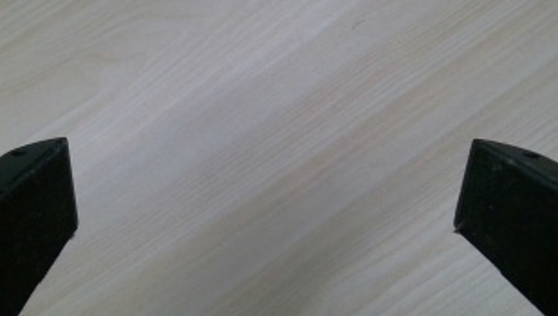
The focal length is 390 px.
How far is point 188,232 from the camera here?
7.24 inches

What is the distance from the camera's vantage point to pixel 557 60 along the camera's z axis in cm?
20.7

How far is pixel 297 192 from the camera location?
7.46 inches

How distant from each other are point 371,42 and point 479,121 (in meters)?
0.066

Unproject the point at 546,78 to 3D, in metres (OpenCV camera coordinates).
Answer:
(0.130, -0.039, 0.205)

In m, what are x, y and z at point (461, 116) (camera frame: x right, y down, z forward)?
(0.088, -0.020, 0.200)

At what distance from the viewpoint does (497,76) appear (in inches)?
8.07

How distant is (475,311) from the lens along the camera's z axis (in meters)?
0.178

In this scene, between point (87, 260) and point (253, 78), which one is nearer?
point (87, 260)

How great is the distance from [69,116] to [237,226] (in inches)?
4.21

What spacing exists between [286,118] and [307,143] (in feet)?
0.055

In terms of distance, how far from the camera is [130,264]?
0.590ft

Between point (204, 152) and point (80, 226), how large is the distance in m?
0.071

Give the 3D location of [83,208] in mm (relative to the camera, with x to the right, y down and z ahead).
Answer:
(-97, 25, 186)

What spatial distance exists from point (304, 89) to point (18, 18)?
0.170m

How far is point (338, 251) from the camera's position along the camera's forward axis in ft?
0.601

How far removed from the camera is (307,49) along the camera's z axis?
0.681 ft

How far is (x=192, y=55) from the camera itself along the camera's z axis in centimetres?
20.6

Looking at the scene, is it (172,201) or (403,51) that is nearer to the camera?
(172,201)

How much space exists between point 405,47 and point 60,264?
0.668 feet

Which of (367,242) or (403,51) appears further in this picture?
(403,51)
